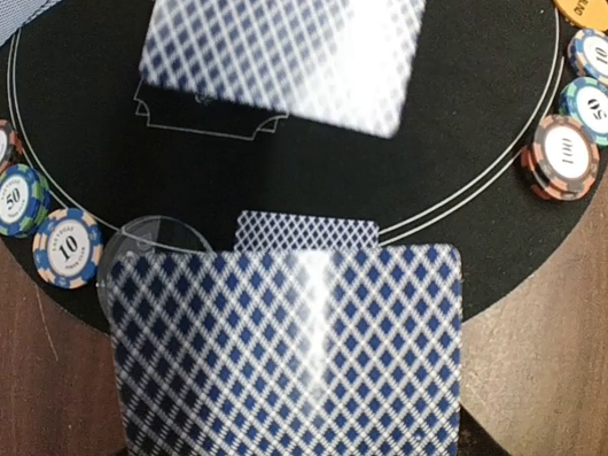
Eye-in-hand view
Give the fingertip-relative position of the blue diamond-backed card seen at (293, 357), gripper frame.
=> 3 millimetres to the left; 39 millimetres up; 20 millimetres back
